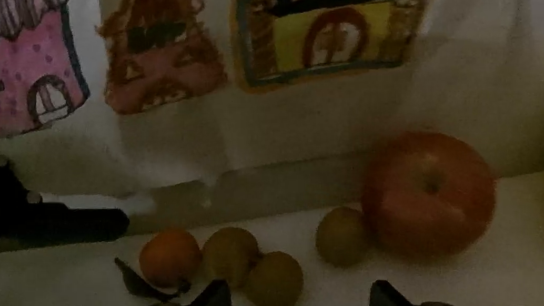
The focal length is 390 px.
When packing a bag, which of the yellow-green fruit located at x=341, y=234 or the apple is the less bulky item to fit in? the yellow-green fruit
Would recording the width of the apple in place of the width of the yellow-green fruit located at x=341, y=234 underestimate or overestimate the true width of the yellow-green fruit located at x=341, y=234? overestimate
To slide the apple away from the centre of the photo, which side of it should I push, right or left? left
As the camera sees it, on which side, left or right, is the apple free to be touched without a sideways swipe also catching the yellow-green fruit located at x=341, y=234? right
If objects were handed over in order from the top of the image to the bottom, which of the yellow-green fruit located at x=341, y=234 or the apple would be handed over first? the apple
